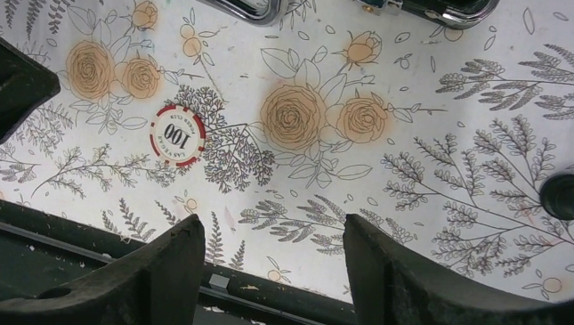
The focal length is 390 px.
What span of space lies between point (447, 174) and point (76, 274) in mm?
279

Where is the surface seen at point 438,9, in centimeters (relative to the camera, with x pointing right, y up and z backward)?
(6.7, 6.8, -17.5)

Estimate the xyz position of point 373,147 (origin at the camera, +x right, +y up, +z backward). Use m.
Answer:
(0.050, 0.009, -0.225)

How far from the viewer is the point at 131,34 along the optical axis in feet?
0.826

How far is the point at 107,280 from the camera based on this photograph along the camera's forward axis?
0.083m

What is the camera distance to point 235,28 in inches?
9.23

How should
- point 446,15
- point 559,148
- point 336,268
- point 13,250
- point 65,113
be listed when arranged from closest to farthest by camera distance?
point 446,15, point 559,148, point 336,268, point 65,113, point 13,250

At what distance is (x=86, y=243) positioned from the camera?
0.951 feet

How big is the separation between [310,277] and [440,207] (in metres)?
0.092

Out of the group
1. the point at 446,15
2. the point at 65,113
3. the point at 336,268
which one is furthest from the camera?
the point at 65,113

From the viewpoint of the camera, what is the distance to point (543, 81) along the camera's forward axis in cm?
20.0

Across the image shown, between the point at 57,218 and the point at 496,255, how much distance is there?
1.009 ft

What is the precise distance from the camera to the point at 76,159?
0.278m

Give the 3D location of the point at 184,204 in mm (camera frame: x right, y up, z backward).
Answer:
(-70, -29, -262)

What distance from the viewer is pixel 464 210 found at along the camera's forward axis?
8.60 inches

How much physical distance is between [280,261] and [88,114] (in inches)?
6.69

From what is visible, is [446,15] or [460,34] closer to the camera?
[446,15]

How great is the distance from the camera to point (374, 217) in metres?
0.232

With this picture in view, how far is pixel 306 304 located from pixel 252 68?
15.6 cm

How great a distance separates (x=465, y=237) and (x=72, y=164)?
0.889ft

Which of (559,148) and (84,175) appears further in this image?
(84,175)

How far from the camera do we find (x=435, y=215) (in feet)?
0.730

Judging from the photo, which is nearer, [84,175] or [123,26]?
[123,26]
